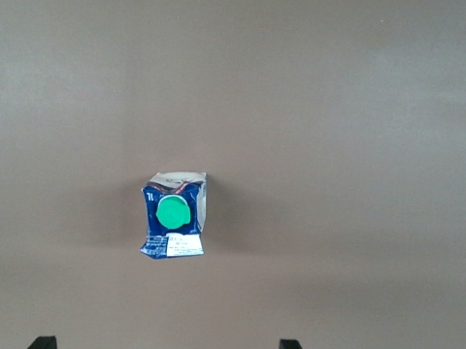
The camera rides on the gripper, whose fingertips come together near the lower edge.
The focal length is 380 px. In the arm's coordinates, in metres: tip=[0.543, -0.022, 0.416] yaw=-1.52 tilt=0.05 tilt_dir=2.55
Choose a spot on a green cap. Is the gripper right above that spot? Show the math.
Green cap: at (173, 214)
Going straight down, the gripper lands at: (191, 234)
Gap right in the image ≈ -0.018 m
Gap up in the image ≈ 0.021 m
Image right, in the arm's axes = (cos(yaw), sin(yaw)) = (cos(-1.52), sin(-1.52)) = (0.051, -0.999)
Image up, in the arm's axes = (-sin(yaw), cos(yaw)) = (0.999, 0.051)
Move = gap right × image right + gap up × image up = -0.018 × (0.051, -0.999) + 0.021 × (0.999, 0.051) = (0.020, 0.019) m
New position = tip + move = (0.543, -0.022) + (0.020, 0.019) = (0.563, -0.003) m
Length of the move = √(0.020² + 0.019²) = 0.028 m
Lined up (within 0.02 m)? 0.028 ≥ 0.02, so no
